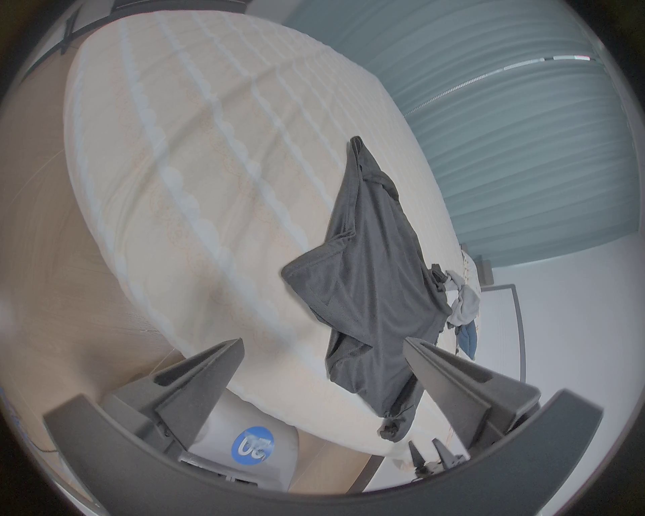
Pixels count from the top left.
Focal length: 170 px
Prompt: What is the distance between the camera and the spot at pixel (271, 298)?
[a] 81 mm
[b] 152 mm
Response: [b] 152 mm

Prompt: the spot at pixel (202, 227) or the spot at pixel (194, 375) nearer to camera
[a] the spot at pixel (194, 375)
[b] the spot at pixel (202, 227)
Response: [a] the spot at pixel (194, 375)

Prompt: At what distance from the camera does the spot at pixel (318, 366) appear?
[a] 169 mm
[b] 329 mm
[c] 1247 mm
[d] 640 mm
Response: [a] 169 mm

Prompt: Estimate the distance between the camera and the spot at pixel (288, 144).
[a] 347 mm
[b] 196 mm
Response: [b] 196 mm

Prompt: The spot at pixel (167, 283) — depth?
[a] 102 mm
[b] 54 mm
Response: [a] 102 mm

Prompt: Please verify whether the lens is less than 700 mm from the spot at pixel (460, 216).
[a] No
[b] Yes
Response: [a] No

